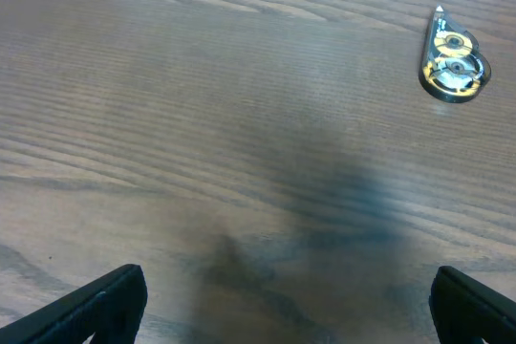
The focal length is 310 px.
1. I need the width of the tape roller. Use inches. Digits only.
2.2
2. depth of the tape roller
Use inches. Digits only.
8.9
